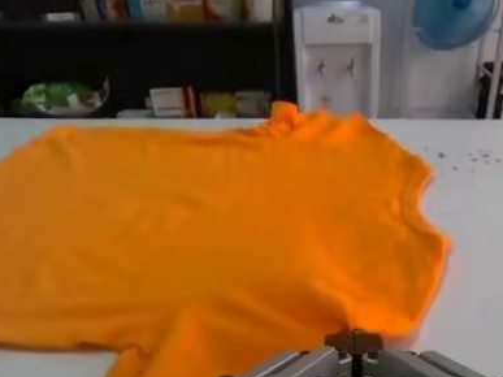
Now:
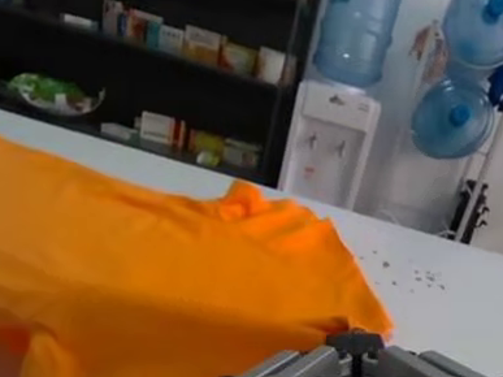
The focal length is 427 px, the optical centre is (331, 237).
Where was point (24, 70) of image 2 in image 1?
[30, 83]
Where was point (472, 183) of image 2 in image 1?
[490, 65]
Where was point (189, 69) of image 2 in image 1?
[179, 33]
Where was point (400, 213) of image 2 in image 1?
[424, 118]
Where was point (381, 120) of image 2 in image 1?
[383, 26]
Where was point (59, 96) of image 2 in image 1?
[70, 98]
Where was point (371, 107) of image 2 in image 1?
[370, 15]
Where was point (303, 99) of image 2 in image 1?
[301, 28]
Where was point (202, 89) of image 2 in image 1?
[197, 49]
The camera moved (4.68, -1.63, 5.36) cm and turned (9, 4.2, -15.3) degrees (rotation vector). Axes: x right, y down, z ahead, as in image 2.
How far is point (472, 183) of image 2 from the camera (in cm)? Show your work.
In image 1: (490, 65)
Lens distortion: small
Corrected for the turn = (490, 65) rotated by (-9, -4.2, 15.3) degrees = (478, 182)
Parallax in x = 478 - 472 = 6 px, too small to triangulate
Depth ≈ 181.1 cm
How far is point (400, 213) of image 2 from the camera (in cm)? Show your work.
In image 1: (424, 118)
Lens distortion: small
Corrected for the turn = (424, 118) rotated by (-9, -4.2, 15.3) degrees = (408, 211)
Parallax in x = 408 - 400 = 8 px, too small to triangulate
Depth ≈ 198.2 cm
